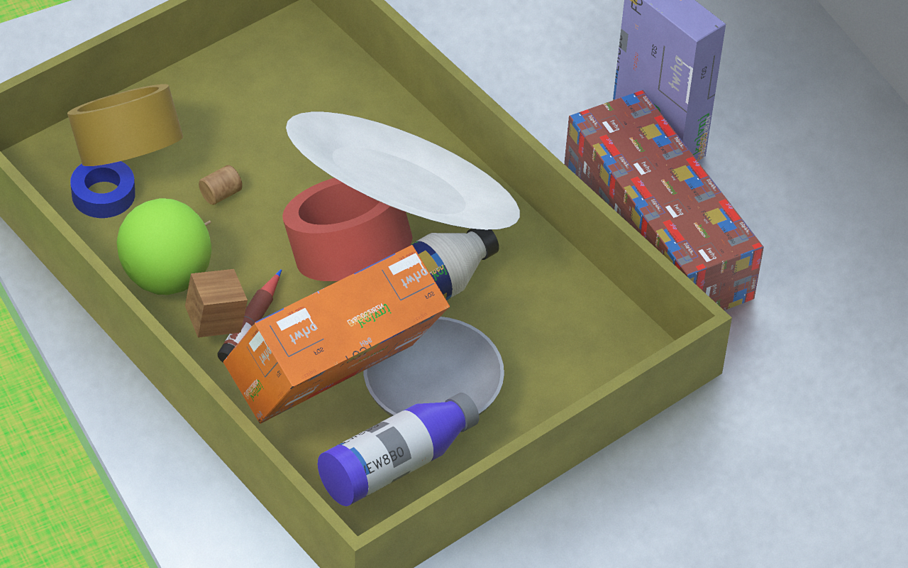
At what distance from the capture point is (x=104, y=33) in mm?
2556

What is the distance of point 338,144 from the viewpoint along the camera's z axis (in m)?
2.44

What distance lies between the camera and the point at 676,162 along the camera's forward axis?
248.2cm

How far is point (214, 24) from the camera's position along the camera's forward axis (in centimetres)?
263.7

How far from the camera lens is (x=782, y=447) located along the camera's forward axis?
236.7 centimetres

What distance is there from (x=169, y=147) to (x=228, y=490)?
0.39 m

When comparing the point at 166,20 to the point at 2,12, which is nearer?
the point at 166,20

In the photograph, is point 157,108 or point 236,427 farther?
point 157,108

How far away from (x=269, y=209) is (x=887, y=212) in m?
0.56

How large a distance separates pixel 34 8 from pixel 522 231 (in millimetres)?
1437

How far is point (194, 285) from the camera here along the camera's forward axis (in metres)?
2.38

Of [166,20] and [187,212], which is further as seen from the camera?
[166,20]

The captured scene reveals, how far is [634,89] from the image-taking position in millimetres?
2556

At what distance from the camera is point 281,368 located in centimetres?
222.5

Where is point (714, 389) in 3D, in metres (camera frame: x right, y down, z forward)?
(0.225, 0.091, 2.406)

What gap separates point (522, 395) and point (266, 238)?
0.28 metres

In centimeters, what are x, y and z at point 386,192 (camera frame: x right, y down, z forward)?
(-5.7, -7.8, 238.0)

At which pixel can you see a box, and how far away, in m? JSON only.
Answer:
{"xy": [672, 63], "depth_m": 2.487}
